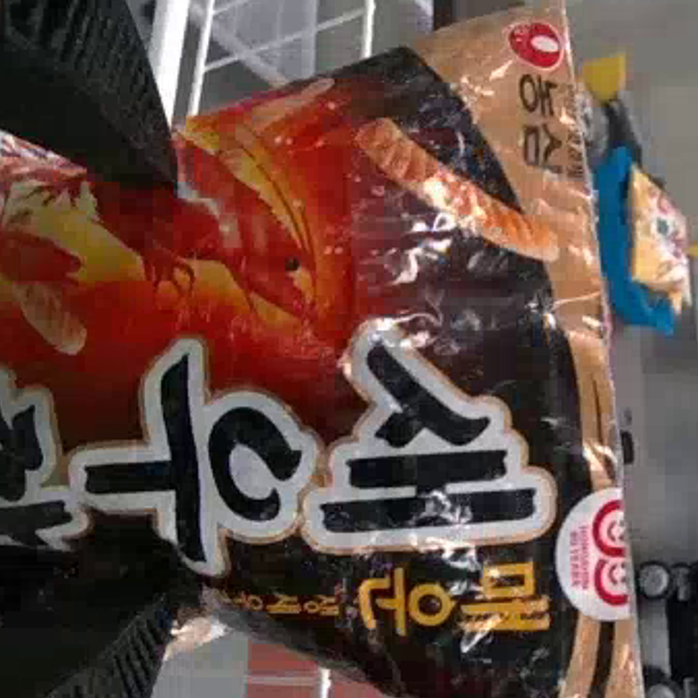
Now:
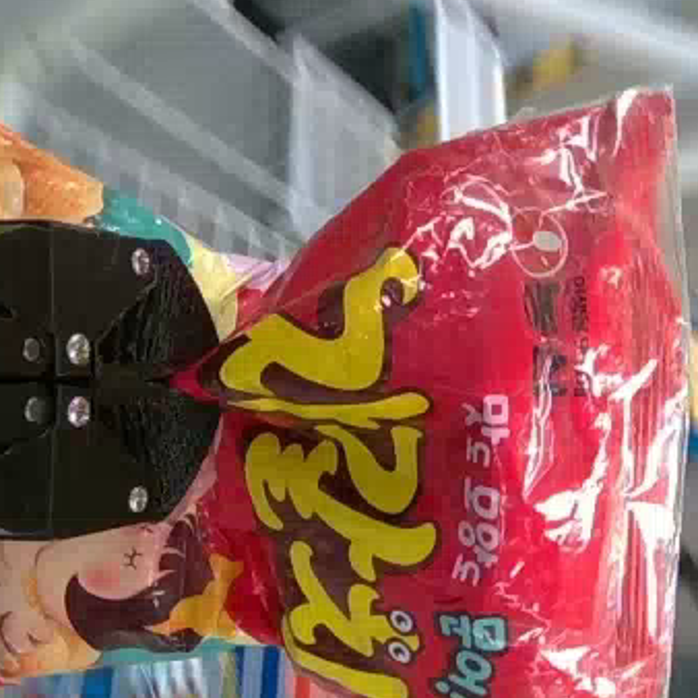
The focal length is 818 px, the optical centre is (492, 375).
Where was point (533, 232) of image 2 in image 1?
moved
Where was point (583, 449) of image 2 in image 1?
moved
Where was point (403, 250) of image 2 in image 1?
moved
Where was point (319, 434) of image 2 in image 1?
moved
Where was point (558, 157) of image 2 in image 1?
moved
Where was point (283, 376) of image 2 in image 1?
moved
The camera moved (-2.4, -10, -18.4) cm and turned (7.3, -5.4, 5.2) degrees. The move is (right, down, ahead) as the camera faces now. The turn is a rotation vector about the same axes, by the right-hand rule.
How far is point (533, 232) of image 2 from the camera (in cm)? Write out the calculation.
In image 1: it moved, so can't triangulate
Estimated depth ≈ 15.7 cm
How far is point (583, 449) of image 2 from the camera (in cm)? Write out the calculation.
In image 1: it moved, so can't triangulate
Estimated depth ≈ 15.8 cm
